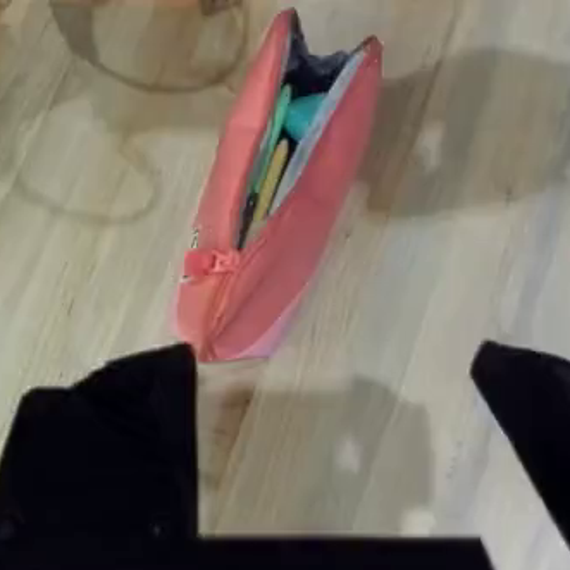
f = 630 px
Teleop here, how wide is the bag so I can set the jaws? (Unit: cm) about 8.2 centimetres
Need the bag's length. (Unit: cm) about 22.5 centimetres
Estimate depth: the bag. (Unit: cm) about 35.9 centimetres
